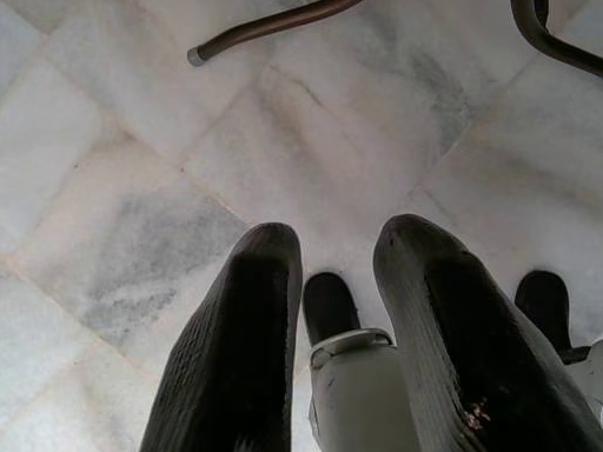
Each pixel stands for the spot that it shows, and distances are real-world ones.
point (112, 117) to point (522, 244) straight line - 0.621 meters
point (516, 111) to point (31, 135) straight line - 0.712 meters
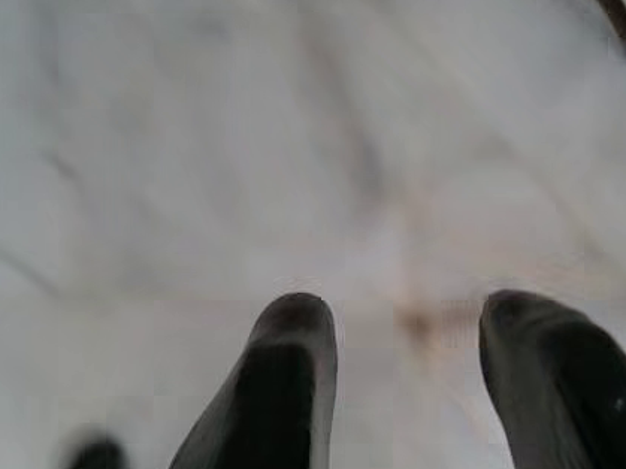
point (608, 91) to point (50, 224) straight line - 0.739 meters
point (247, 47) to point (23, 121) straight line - 0.309 meters
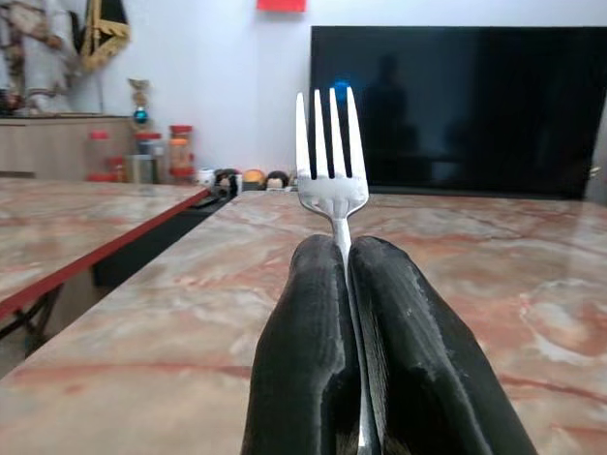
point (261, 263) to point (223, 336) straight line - 0.186 meters
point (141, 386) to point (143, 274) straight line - 0.231 meters
